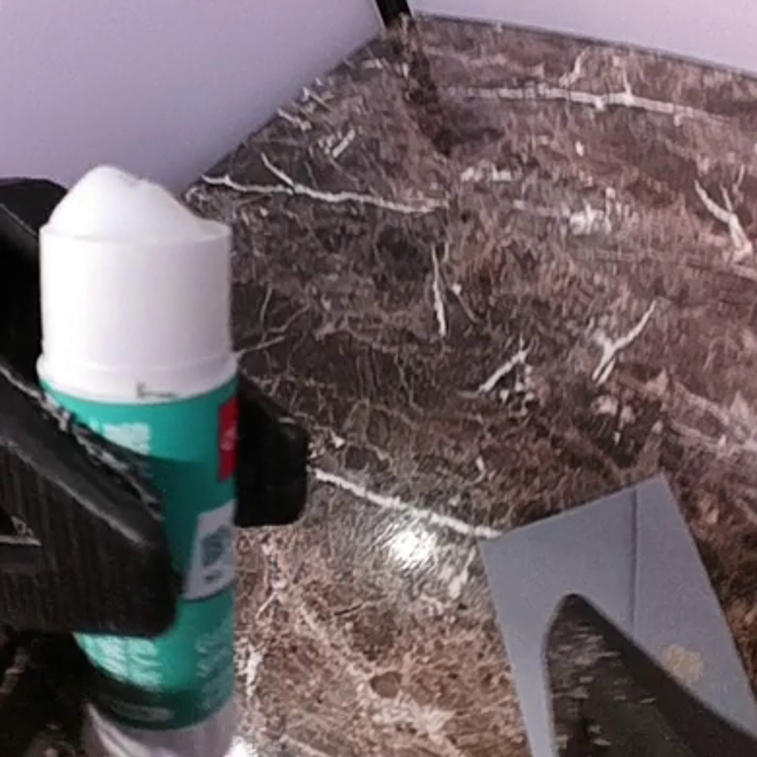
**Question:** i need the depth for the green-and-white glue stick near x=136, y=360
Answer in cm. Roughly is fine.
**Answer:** 6 cm.

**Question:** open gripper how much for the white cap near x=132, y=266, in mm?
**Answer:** 20 mm.

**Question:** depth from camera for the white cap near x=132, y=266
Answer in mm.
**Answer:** 63 mm.

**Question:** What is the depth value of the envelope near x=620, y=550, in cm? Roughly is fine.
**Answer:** 30 cm.

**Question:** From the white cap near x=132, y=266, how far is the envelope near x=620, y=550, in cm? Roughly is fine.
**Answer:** 33 cm.

